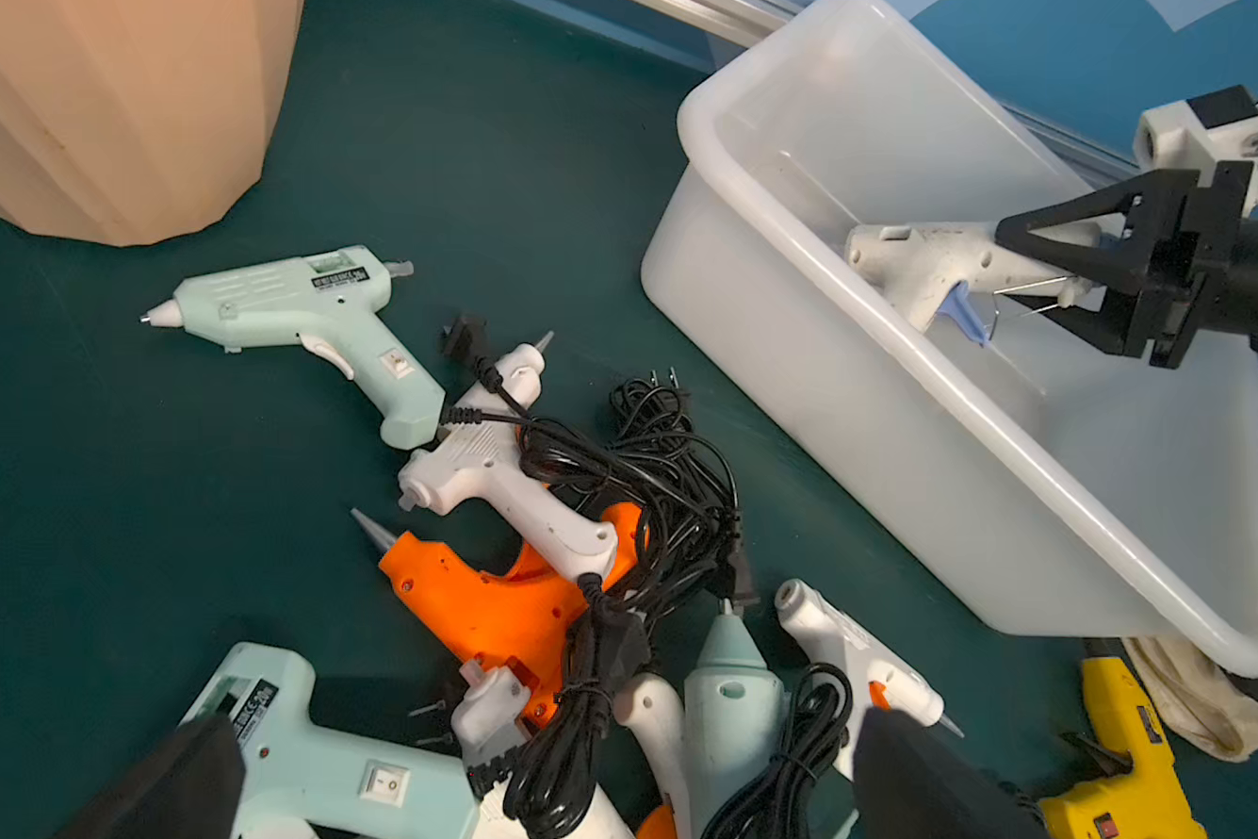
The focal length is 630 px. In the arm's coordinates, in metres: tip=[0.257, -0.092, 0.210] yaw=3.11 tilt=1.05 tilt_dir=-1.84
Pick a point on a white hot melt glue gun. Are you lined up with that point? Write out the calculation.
White hot melt glue gun: at (923, 262)
Where the gripper would land, going straight down: (387, 747)
Offset right in the image: about 0.294 m
Offset up in the image: about 0.247 m
Image right, in the arm's axes = (cos(yaw), sin(yaw)) = (cos(3.11), sin(3.11)) = (-1.000, 0.032)
Image up, in the arm's axes = (-sin(yaw), cos(yaw)) = (-0.032, -1.000)
Move = offset right * image right + offset up * image up = 0.294 * (-1.000, 0.032) + 0.247 * (-0.032, -1.000) = (-0.302, -0.238) m
Target = tip + move = (0.257, -0.092) + (-0.302, -0.238) = (-0.045, -0.330) m
Length of the move = sqrt((-0.302)^2 + (-0.238)^2) = 0.385 m
Lined up (within 0.02 m)? 0.385 >= 0.02, so no
